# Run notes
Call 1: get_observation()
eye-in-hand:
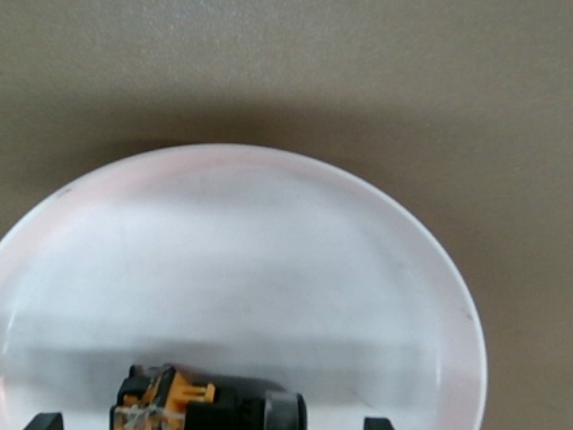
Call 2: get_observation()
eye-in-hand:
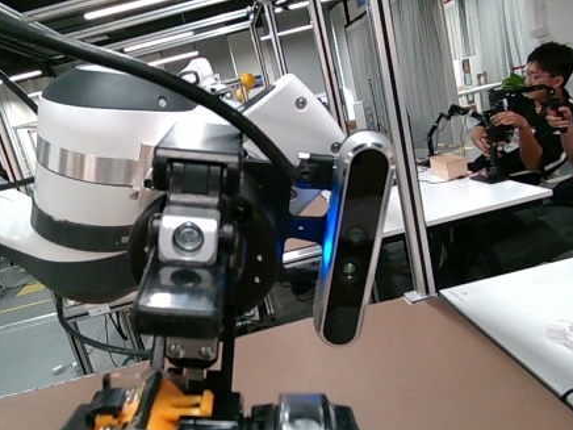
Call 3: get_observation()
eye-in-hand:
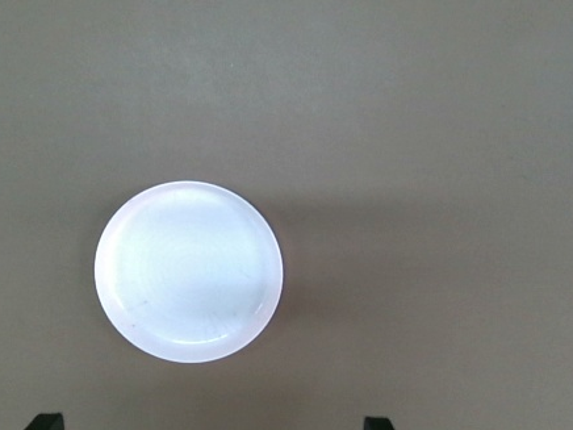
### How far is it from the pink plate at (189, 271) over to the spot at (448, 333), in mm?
278 millimeters

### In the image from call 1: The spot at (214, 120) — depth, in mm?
166 millimeters

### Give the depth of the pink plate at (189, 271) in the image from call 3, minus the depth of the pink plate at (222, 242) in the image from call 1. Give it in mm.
332 millimeters

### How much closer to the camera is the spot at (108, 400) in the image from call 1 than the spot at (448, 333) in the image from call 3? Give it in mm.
353 millimeters

